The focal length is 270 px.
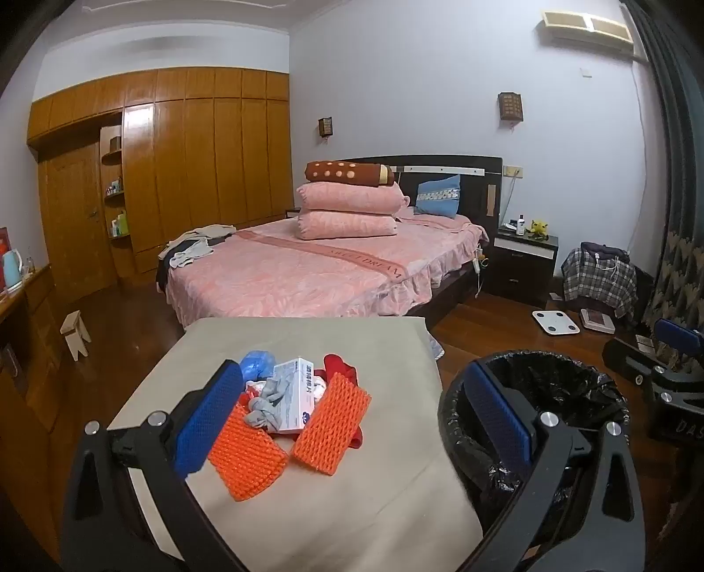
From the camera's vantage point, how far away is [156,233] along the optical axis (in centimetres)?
242.2

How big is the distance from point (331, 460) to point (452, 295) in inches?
56.50

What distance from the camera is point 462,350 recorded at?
1290 mm

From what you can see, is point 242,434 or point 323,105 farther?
point 323,105

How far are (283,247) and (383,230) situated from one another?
0.59 metres

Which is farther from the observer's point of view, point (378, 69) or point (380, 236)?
point (378, 69)

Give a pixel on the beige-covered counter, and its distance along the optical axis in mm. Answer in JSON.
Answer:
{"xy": [352, 506], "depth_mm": 237}

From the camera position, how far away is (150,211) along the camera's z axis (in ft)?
7.52

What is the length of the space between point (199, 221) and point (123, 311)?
141.0cm

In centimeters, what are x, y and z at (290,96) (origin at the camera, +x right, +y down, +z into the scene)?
(-93.0, -279.3, 312.4)

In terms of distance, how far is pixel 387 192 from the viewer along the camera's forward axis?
4.975ft

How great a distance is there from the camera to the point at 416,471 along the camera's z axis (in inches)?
10.89

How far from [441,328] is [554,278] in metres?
1.15

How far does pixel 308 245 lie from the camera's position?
4.844 ft

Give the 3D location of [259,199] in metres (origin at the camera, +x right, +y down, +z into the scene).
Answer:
(-1.269, -1.202, 3.348)

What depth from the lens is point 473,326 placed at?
1.48m

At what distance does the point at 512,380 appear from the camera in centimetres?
44.0

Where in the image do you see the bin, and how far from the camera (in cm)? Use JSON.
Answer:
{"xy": [550, 396], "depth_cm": 40.6}

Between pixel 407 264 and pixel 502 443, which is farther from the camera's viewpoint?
pixel 407 264
